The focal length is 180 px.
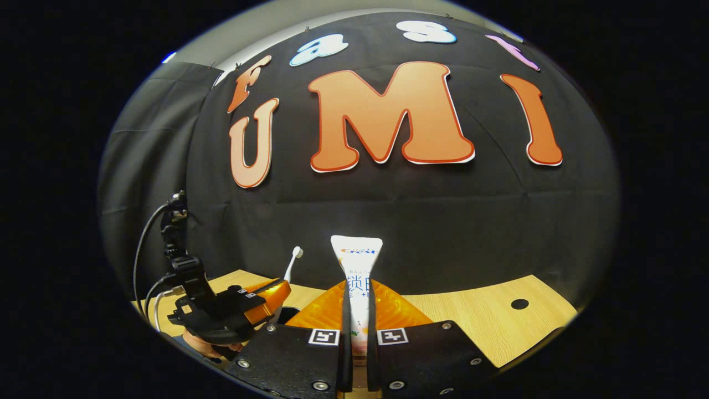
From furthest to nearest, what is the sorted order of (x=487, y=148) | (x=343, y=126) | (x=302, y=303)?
(x=302, y=303) > (x=343, y=126) > (x=487, y=148)

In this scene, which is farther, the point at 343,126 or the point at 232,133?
the point at 232,133

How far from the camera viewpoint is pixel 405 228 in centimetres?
36.7

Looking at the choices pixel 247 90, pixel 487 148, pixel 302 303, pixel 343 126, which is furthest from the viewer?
pixel 247 90

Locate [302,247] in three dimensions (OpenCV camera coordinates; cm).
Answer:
(-15.4, 13.6, 46.5)

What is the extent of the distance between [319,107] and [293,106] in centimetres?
9.6

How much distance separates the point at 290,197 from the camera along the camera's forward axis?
0.448m

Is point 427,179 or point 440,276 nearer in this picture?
point 427,179

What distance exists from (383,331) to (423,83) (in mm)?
458

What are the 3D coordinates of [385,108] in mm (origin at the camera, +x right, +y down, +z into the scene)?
(62, -233, 325)

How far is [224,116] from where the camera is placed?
0.538m

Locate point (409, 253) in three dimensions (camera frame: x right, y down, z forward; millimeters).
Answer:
(119, 126, 375)

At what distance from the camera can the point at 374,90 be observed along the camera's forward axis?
0.324m

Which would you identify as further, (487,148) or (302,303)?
(302,303)

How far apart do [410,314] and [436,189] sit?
299mm

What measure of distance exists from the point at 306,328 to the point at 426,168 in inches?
13.61

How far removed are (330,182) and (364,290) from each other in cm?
31.7

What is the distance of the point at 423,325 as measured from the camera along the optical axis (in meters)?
0.062

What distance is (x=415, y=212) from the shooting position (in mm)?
353

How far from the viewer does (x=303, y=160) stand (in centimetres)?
41.6

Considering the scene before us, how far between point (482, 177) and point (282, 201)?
495 mm

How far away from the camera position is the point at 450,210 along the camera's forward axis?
329 mm

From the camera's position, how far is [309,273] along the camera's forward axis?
0.476 meters
